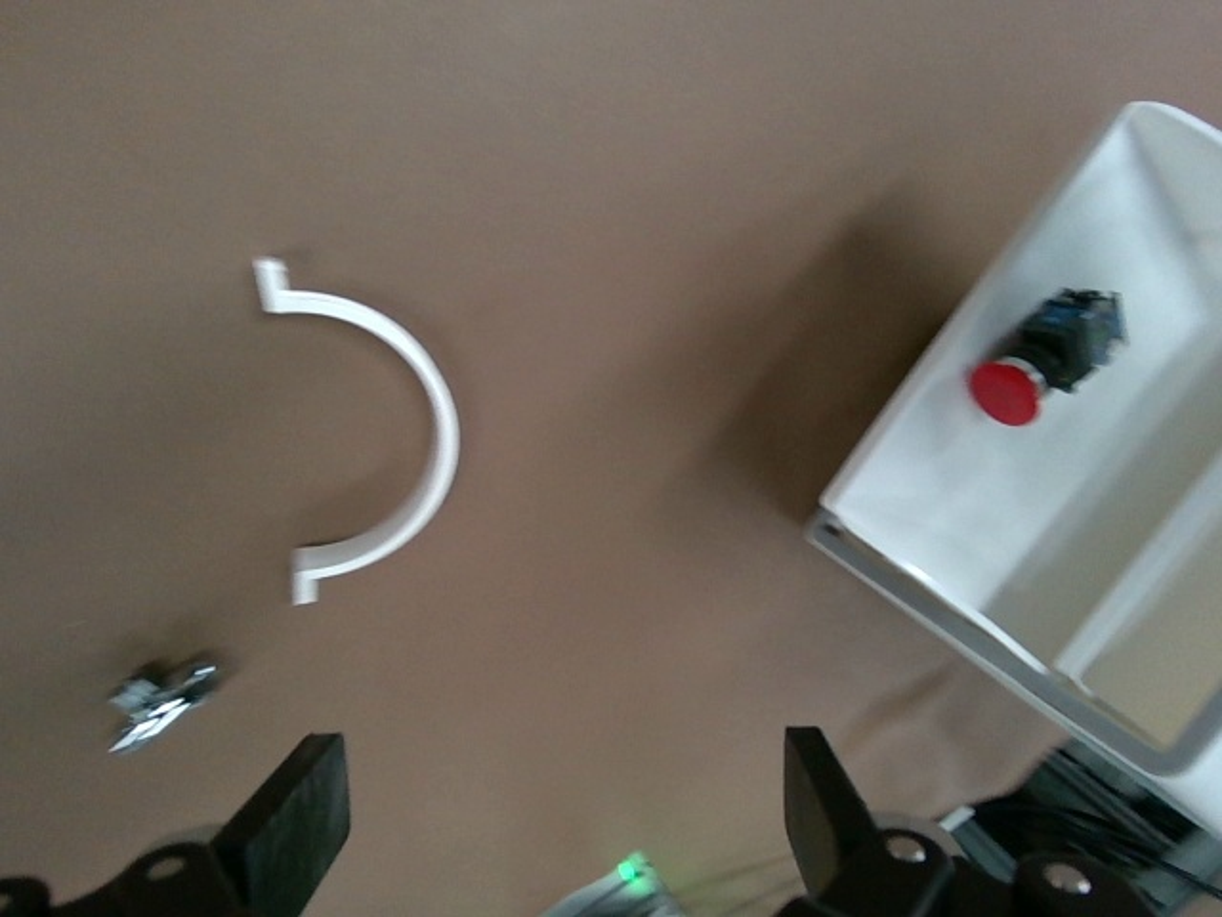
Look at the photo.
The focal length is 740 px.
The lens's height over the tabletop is 43 centimeters.
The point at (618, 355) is 0 centimeters above the tabletop.
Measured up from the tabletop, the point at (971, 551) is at 15 centimeters.
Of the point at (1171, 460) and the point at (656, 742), the point at (1171, 460) is higher.
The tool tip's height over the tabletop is 30 centimeters.
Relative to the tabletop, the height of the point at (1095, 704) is 25 centimeters.
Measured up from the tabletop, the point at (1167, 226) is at 15 centimeters.
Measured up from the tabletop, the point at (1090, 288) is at 15 centimeters.
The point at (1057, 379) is 16 centimeters above the tabletop.
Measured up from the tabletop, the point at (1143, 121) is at 15 centimeters.
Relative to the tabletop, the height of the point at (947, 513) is 14 centimeters.
